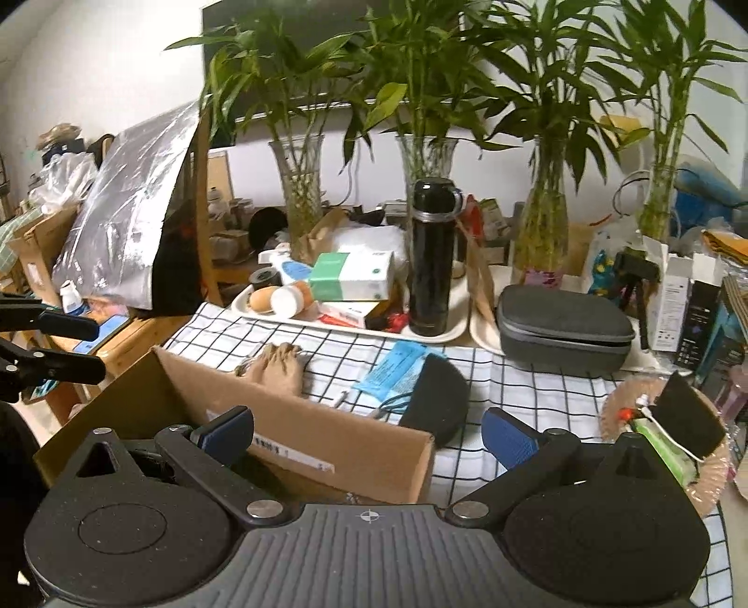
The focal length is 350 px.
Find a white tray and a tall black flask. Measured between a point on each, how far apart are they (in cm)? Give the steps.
White tray: pixel (450, 332), depth ≈ 55.6 cm
Tall black flask: pixel (437, 201), depth ≈ 44.1 cm
Gap across the image ≈ 18.0 cm
Depth gap = 55.6 - 44.1 = 11.5 cm
Distance = sqrt(gap across the image^2 + depth gap^2) = sqrt(18.0^2 + 11.5^2) = 21.4 cm
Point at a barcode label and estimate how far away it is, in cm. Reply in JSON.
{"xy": [276, 448], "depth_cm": 25.9}
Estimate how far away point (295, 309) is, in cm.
58.1
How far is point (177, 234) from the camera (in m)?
0.767
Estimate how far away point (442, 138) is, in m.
0.506
